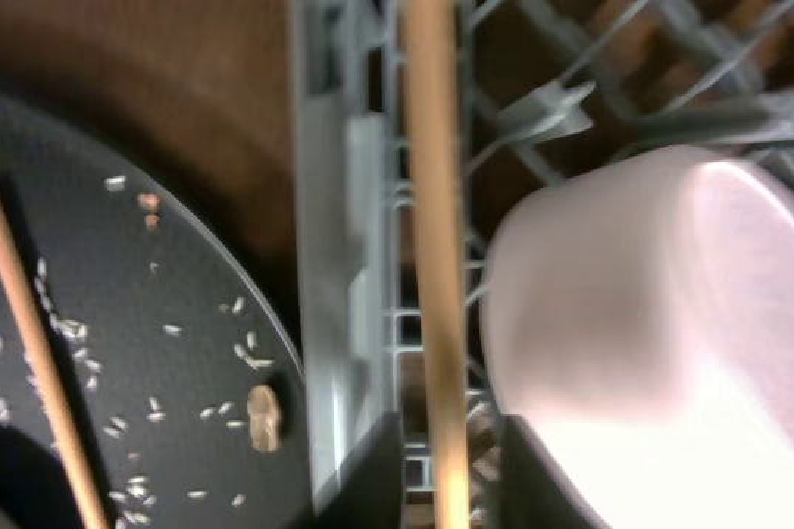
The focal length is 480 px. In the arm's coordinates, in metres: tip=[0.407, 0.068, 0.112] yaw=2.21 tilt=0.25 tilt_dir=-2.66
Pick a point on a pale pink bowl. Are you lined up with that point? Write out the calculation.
Pale pink bowl: pixel (675, 350)
Where the gripper would land: (439, 363)
Error right in the picture ≈ 0.049 m
Error up in the picture ≈ 0.015 m
Picture right, in the arm's axes = (cos(yaw), sin(yaw)) = (cos(2.21), sin(2.21)) = (-0.597, 0.803)
Picture up, in the arm's axes = (-sin(yaw), cos(yaw)) = (-0.803, -0.597)
Move = error right × picture right + error up × picture up = 0.049 × (-0.597, 0.803) + 0.015 × (-0.803, -0.597) = (-0.041, 0.030) m
Target = tip + move = (0.407, 0.068) + (-0.041, 0.030) = (0.366, 0.098) m
Distance to move = √((-0.041)² + 0.030²) = 0.051 m
Lined up (within 0.02 m)? 0.051 ≥ 0.02, so no
